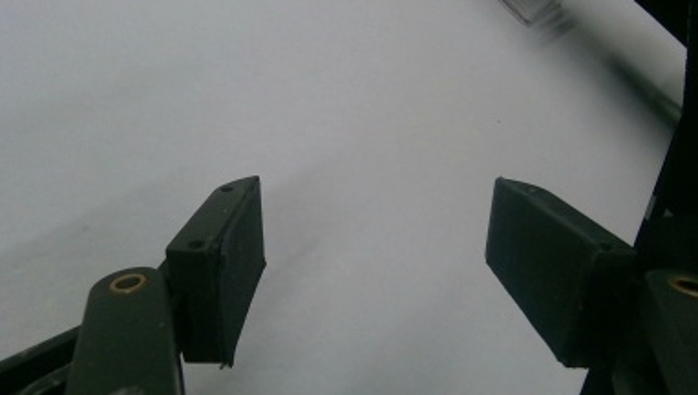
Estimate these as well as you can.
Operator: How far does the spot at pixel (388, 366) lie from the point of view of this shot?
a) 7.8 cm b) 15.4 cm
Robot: b
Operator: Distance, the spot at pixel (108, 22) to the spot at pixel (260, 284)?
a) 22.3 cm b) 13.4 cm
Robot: b
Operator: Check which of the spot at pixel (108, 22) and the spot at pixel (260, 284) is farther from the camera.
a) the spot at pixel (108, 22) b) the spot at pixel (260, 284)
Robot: a
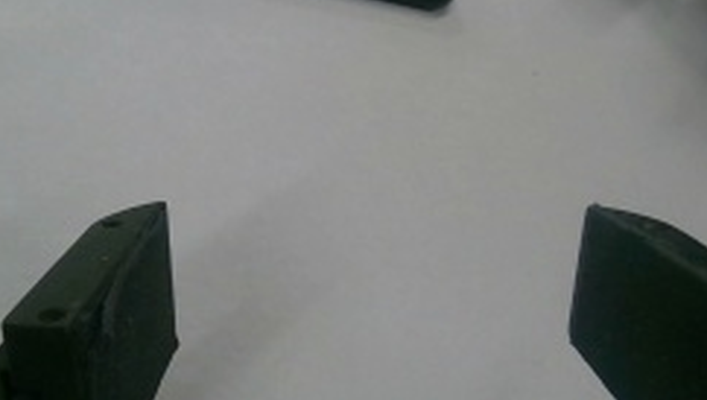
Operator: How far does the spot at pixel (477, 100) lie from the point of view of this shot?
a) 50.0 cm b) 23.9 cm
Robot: b
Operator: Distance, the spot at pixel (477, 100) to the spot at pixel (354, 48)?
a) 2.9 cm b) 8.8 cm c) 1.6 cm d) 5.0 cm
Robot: d
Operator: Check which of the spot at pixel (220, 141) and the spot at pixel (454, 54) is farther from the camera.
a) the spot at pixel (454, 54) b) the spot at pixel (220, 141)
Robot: a
